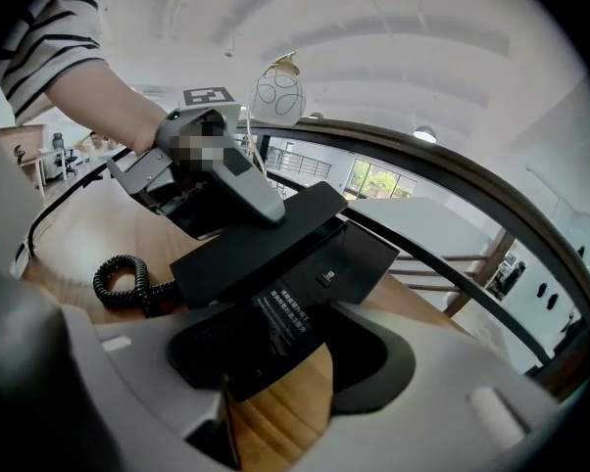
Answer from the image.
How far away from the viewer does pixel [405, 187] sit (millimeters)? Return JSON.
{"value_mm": 5015}
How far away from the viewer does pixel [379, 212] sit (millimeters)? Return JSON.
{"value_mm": 1630}
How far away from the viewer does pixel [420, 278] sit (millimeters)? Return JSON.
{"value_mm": 1437}
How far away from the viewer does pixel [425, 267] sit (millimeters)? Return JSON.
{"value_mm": 1404}
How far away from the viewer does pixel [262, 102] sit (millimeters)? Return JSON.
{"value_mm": 235}
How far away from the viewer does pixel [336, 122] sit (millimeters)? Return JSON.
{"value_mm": 356}
